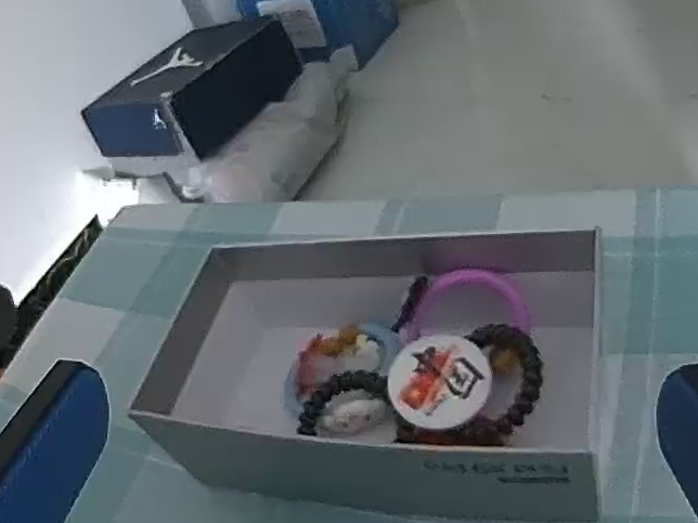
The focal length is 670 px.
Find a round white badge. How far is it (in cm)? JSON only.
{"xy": [442, 378], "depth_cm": 26.0}
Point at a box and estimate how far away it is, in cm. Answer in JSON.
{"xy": [207, 403], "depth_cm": 28.9}
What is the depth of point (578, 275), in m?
0.263
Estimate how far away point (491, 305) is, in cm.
28.7
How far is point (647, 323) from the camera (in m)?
0.276
